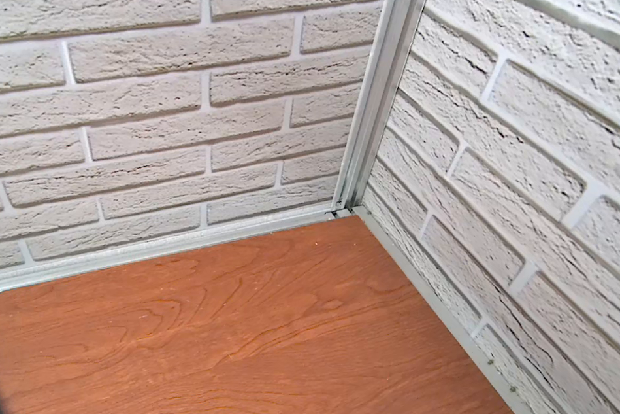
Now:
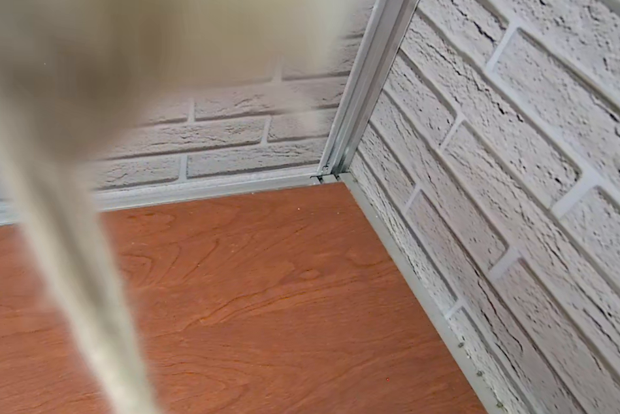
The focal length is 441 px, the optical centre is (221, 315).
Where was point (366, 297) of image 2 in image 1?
[389, 322]
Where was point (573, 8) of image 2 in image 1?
[556, 37]
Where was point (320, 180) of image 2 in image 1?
[334, 215]
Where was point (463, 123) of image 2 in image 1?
[466, 149]
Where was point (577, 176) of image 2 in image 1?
[582, 188]
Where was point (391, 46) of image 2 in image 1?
[390, 87]
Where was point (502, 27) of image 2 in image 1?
[492, 60]
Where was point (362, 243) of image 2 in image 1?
[380, 271]
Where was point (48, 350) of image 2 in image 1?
[89, 395]
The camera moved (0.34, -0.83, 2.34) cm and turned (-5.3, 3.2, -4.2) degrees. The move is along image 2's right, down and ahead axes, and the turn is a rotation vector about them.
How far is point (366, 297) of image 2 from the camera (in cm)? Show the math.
Match in image 1: (389, 322)
Lens distortion: small
Corrected for the turn = (389, 322) rotated by (5.3, -3.2, 4.2) degrees = (362, 293)
Disparity in x = 362 - 366 = -4 px, too small to triangulate
Estimated depth ≈ 53.5 cm
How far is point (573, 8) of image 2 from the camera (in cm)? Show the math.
Match in image 1: (556, 37)
Lens distortion: small, but non-square pixels can throw off triangulation
Estimated depth ≈ 36.7 cm
